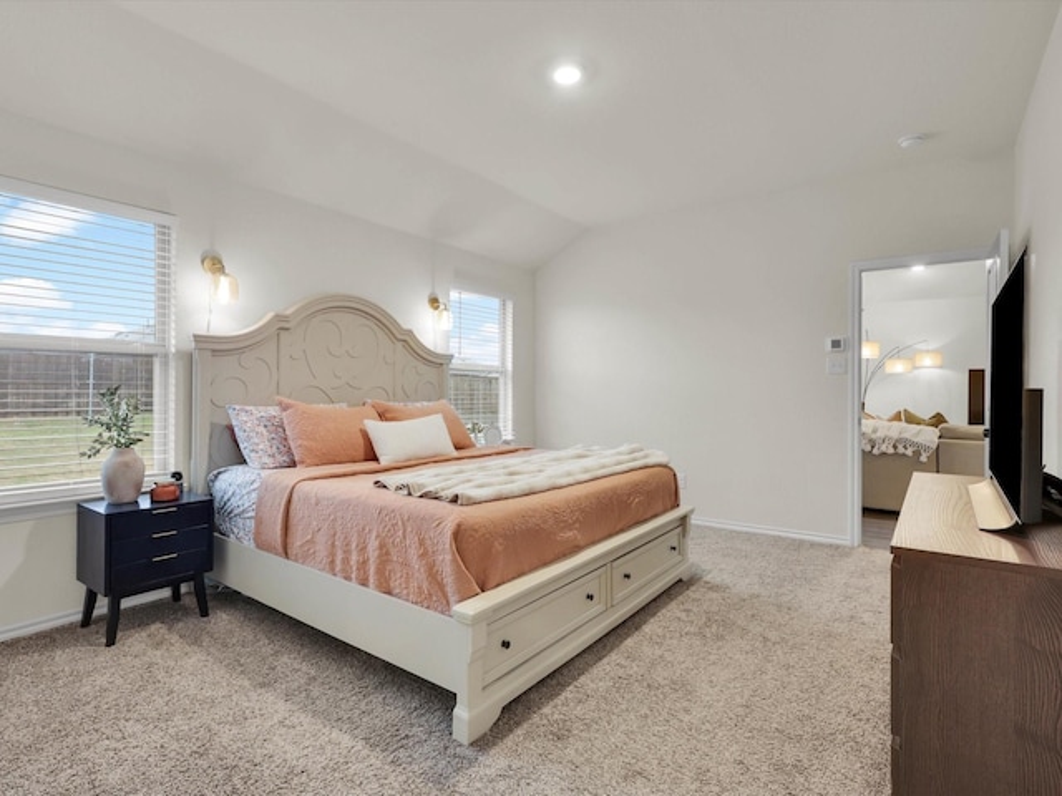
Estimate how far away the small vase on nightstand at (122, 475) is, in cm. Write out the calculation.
Edges: (122, 448), (122, 504)
True span ~ 25.7 cm
Apparent span = 504 - 448 = 56 px
Focal length ~ 580 px
Distance = focal length * true span / apparent span = 580 * 25.7 / 56 = 266.2 cm
